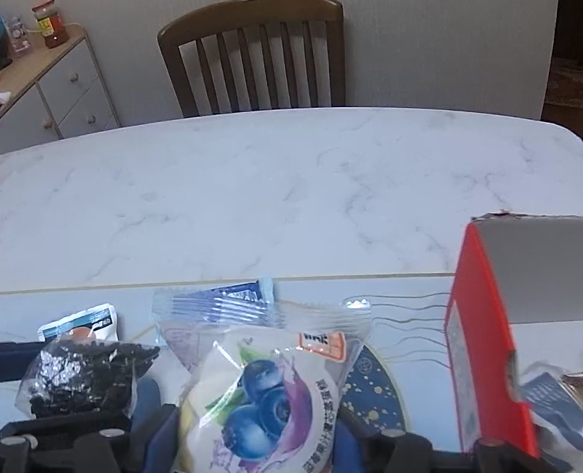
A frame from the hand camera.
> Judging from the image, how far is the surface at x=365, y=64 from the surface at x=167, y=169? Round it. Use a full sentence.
Measured point to point, the surface at x=365, y=64 and the surface at x=167, y=169 are 80 cm apart.
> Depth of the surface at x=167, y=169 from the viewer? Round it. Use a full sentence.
In this image, the depth of the surface at x=167, y=169 is roughly 52 cm.
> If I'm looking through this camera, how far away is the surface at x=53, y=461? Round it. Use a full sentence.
The surface at x=53, y=461 lies at roughly 7 cm from the camera.
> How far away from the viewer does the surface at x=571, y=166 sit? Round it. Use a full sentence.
The distance between the lens and the surface at x=571, y=166 is 46 cm.
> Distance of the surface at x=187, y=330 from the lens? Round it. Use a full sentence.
The z-distance from the camera to the surface at x=187, y=330 is 14 cm.
